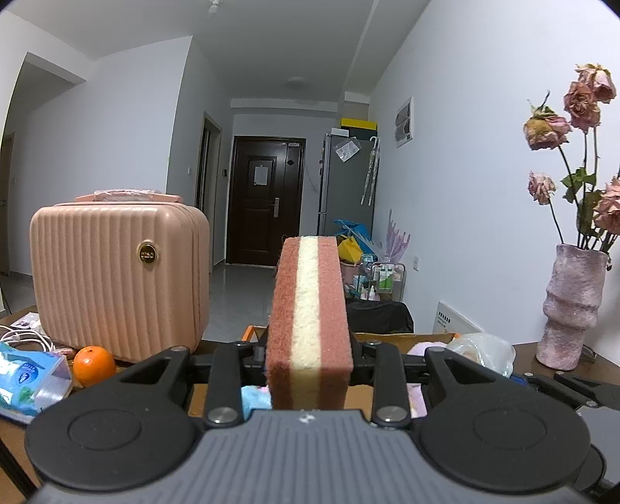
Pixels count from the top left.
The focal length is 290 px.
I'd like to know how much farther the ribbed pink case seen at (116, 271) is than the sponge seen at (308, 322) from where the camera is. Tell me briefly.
That's about 20.8 centimetres.
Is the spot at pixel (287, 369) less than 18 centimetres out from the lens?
yes
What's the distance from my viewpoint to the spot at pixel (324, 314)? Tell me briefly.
Its depth is about 11.5 centimetres.
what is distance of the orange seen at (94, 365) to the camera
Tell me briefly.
It's 27.1 centimetres away.
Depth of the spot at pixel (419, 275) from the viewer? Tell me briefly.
170.9 centimetres or so.
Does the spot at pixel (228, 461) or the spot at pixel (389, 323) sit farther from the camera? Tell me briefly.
The spot at pixel (389, 323) is further.
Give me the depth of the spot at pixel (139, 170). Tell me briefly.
227.9 centimetres.
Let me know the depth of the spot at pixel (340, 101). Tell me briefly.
That's 369.7 centimetres.
